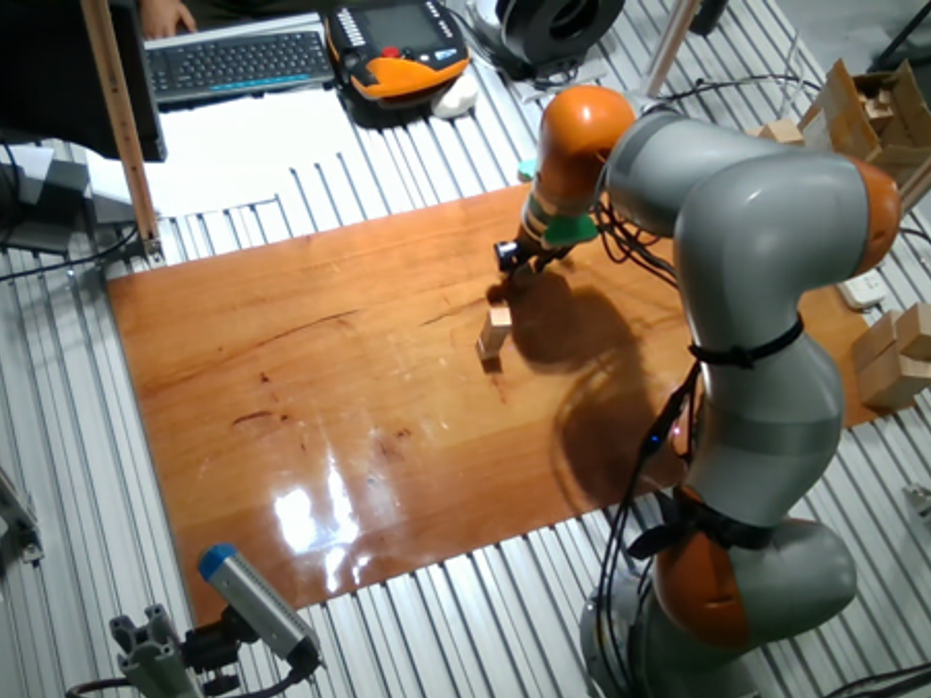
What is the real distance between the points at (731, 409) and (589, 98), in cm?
46.0
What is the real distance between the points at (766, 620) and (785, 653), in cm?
6.3
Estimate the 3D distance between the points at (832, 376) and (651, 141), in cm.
31.9
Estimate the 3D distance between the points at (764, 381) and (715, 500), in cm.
13.8
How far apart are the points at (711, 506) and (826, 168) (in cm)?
34.7
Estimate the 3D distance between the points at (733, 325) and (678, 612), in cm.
31.3
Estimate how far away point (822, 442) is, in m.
0.922
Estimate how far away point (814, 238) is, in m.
0.843
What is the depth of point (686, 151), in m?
1.000
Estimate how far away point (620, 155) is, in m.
1.068
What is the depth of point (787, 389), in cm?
89.7
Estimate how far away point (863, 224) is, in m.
0.855
